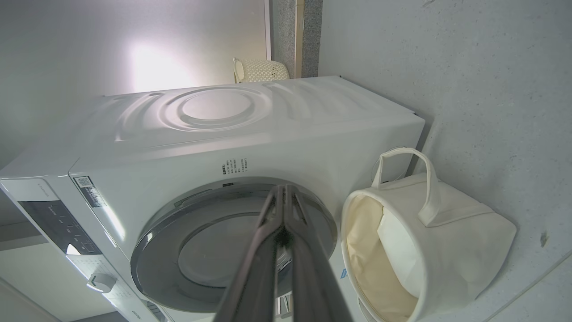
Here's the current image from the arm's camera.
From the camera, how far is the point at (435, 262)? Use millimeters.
About 310 millimeters.
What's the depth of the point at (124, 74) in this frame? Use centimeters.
About 99.6 centimeters.
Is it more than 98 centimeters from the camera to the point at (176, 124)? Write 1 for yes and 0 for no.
0
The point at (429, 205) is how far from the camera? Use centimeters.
About 32.8 centimeters.
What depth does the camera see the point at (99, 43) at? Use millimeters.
About 916 millimeters.
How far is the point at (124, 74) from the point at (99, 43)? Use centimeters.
About 14.8 centimeters.
